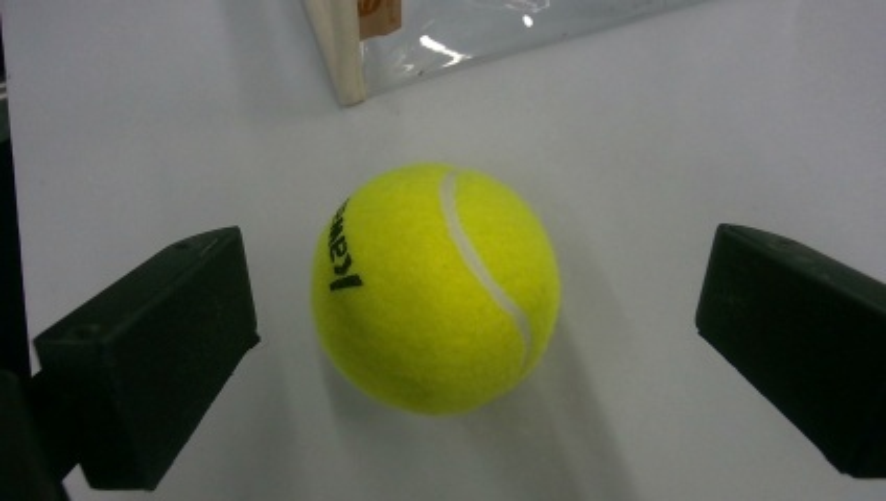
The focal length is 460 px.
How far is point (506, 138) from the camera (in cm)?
17.8
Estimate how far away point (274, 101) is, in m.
0.187
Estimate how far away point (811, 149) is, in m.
0.172
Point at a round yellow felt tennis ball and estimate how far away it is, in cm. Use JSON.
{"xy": [437, 289], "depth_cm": 9.5}
